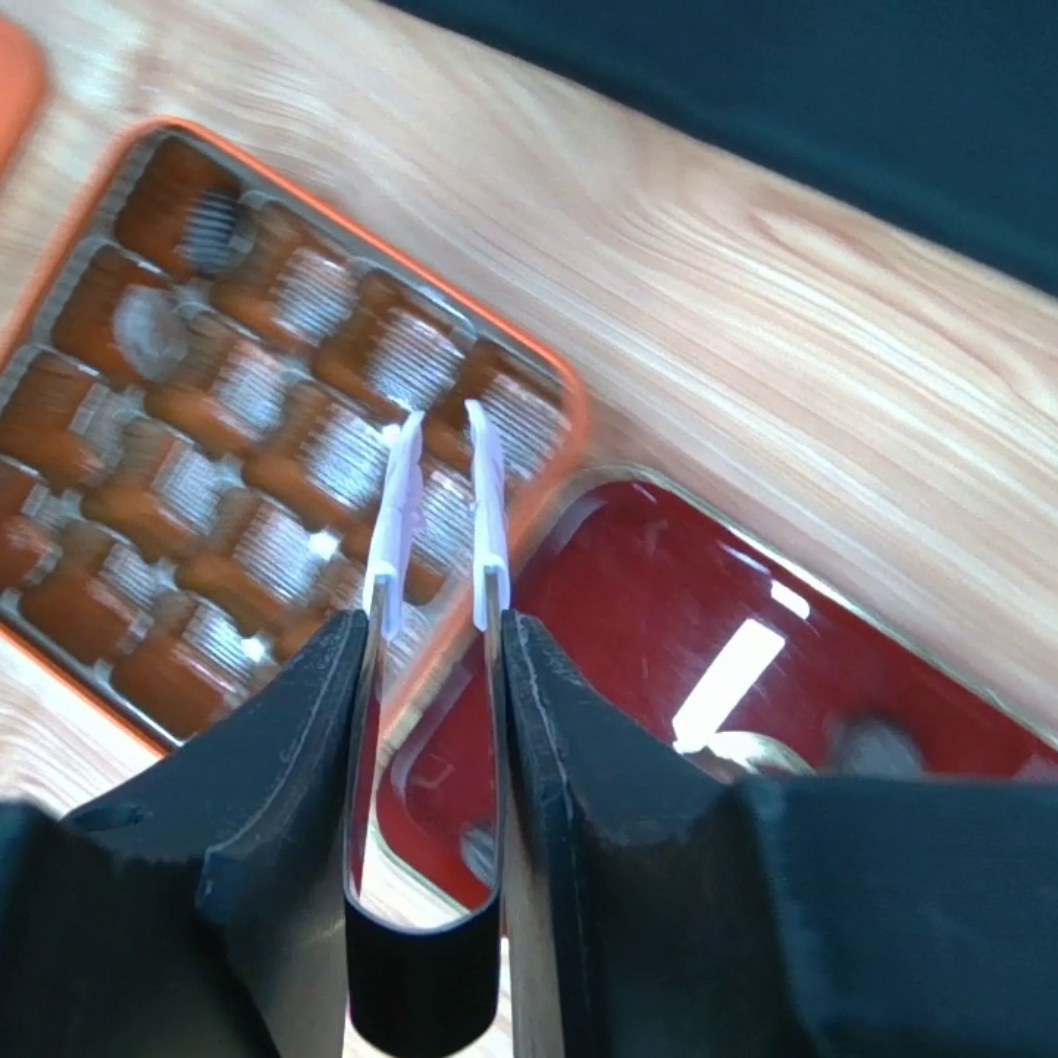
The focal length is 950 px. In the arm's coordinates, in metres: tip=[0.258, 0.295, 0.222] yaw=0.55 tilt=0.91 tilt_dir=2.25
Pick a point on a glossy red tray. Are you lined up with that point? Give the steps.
Glossy red tray: at (725, 651)
Going straight down, the gripper lands at: (525, 581)
Error right in the image ≈ 0.071 m
Error up in the image ≈ -0.025 m
Image right, in the arm's axes = (cos(yaw), sin(yaw)) = (cos(0.55), sin(0.55)) = (0.853, 0.523)
Image up, in the arm's axes = (-sin(yaw), cos(yaw)) = (-0.523, 0.853)
Move = error right × image right + error up × image up = 0.071 × (0.853, 0.523) + (-0.025) × (-0.523, 0.853) = (0.074, 0.016) m
New position = tip + move = (0.258, 0.295) + (0.074, 0.016) = (0.332, 0.311) m
Length of the move = √(0.074² + 0.016²) = 0.076 m
Lined up (within 0.02 m)? 0.076 ≥ 0.02, so no
